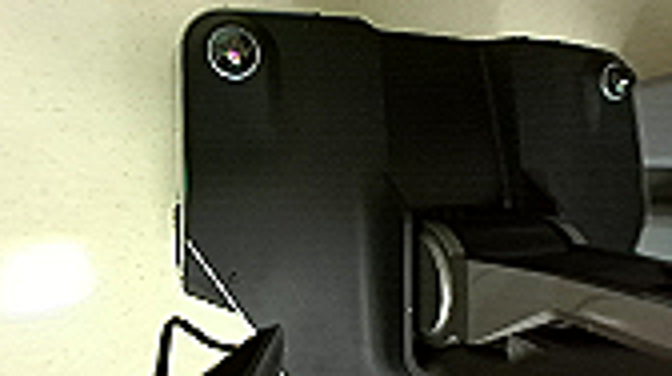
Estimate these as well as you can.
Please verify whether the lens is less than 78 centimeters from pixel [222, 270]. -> Yes
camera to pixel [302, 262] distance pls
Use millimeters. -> Maybe 387 millimeters.
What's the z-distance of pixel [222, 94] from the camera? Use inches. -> About 15.2 inches from the camera.
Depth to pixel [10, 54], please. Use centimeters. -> The camera is 57.7 centimeters from pixel [10, 54].
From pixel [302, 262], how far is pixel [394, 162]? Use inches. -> It comes to 6.8 inches.
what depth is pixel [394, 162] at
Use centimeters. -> Somewhere near 46.1 centimeters.
